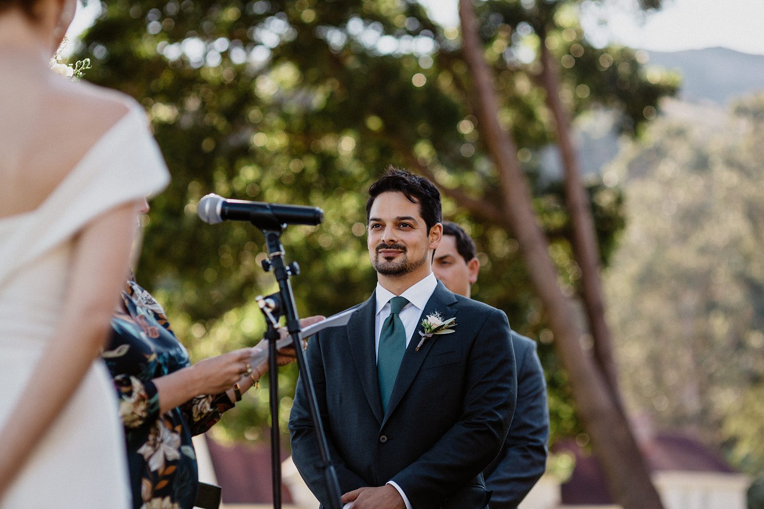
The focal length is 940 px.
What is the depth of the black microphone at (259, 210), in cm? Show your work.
Opposite edges: (197, 207), (323, 218)
Physical size parallel to the image plane ≈ 36.8 cm
Size in pixels = √((323 - 197)² + (218 - 207)²) = 126 px
Distance from the camera = focal length · physical size / size in pixels = 940 · 36.8 / 126 = 274.5 cm
